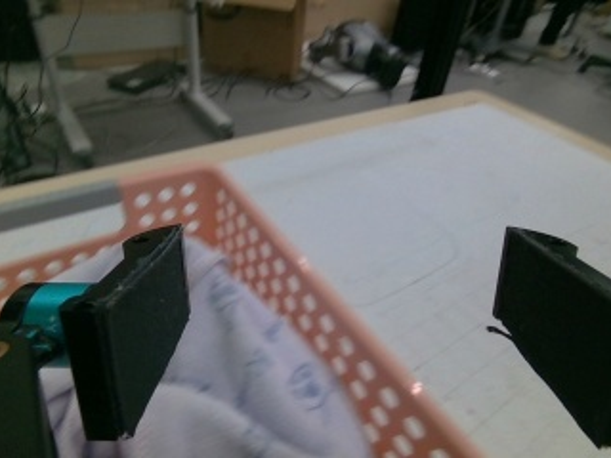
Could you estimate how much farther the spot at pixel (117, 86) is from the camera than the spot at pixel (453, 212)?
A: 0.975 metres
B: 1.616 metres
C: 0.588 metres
B
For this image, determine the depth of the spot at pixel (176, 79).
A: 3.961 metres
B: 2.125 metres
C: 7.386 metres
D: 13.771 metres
B
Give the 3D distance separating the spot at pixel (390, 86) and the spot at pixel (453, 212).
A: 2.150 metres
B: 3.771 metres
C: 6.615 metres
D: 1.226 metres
A
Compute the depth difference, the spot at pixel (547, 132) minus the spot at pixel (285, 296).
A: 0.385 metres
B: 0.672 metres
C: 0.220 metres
A
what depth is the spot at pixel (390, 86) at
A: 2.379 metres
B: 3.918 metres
A
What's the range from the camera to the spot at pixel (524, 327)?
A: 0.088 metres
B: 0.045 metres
A
